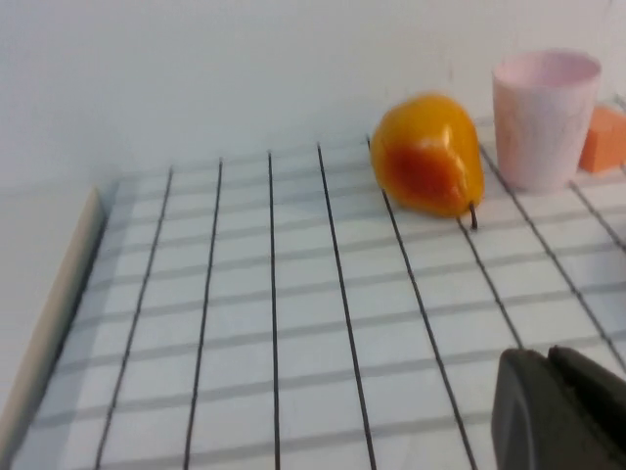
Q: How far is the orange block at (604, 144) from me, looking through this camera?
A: Around 0.490 m.
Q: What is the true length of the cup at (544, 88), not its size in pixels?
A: 0.113 m end to end.
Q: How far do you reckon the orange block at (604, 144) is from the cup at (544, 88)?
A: Roughly 0.101 m.
